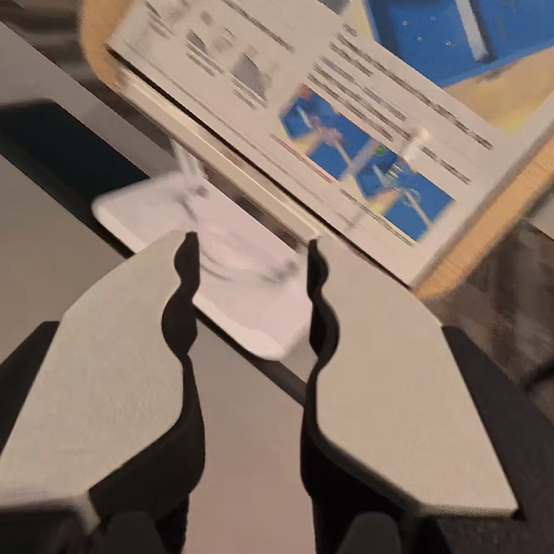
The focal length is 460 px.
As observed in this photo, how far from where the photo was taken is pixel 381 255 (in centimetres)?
30.3

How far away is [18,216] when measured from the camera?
38.4cm

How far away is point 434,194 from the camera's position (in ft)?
0.980

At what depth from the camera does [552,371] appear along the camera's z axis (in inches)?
38.20

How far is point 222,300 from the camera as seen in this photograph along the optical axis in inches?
16.67

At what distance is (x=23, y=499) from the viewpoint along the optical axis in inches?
2.34

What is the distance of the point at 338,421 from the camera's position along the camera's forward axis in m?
0.073

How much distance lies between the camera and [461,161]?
29.3 cm

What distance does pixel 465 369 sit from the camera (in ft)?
0.277
